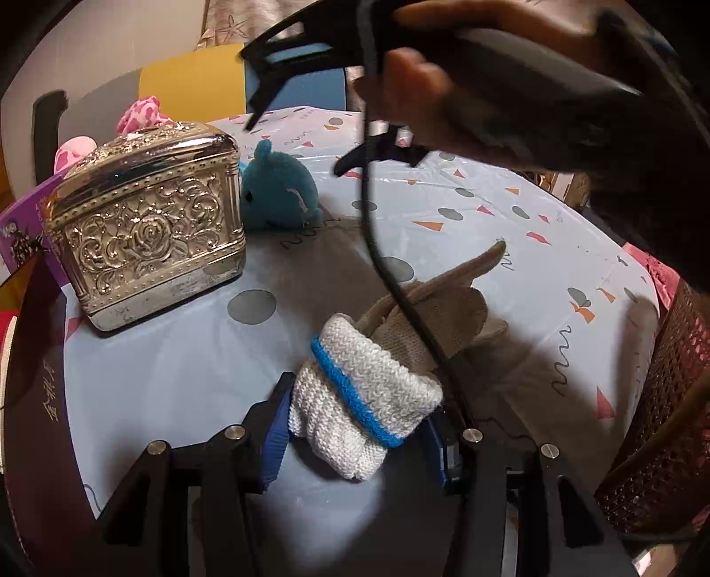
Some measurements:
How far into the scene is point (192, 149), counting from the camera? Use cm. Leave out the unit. 10.3
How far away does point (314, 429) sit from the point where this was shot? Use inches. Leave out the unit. 3.6
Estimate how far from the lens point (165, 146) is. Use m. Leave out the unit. 0.094
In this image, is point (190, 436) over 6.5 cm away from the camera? Yes
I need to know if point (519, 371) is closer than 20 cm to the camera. Yes
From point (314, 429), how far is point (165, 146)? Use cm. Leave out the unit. 14.9
